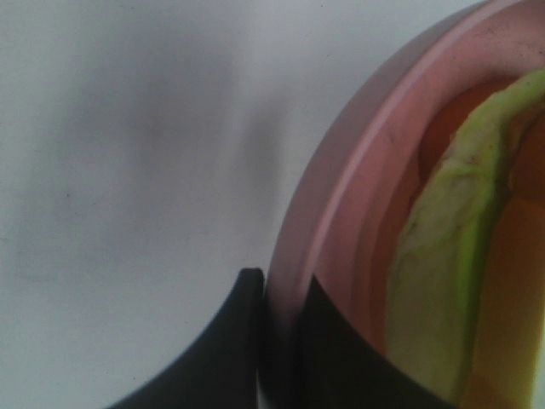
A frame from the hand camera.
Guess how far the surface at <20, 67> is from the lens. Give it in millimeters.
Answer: 184
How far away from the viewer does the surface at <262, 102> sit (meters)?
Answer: 0.251
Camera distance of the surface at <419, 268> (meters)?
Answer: 0.142
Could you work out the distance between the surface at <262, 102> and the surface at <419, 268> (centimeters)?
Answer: 14.4
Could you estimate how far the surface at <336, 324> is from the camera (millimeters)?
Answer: 87
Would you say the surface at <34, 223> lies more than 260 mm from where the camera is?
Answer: no
